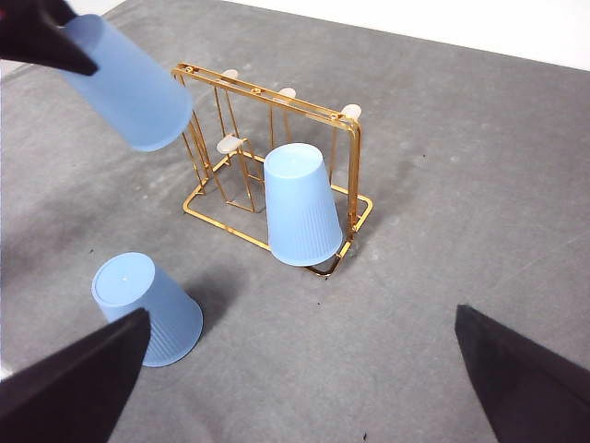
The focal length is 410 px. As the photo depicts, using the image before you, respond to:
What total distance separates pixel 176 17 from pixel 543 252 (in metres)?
0.835

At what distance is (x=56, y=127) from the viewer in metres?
0.691

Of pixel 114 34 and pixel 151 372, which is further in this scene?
pixel 151 372

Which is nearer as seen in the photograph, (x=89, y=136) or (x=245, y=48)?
(x=89, y=136)

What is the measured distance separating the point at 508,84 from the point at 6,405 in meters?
0.740

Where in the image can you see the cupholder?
(268, 102)

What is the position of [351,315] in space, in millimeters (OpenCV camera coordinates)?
(53, 102, 444)

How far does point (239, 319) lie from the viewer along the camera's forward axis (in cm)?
45.2

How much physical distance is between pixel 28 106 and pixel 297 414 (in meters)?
0.705

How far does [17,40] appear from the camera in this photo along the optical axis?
227mm

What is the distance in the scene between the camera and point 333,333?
1.421ft

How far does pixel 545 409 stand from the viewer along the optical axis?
0.274 ft

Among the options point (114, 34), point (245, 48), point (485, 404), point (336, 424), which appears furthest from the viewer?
point (245, 48)

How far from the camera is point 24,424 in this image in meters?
0.075

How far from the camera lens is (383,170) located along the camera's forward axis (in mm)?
571

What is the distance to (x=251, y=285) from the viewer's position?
47.7cm

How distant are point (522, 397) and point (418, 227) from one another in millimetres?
428

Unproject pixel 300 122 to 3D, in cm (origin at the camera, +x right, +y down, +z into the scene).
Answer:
(-0.2, -15.3, 65.1)
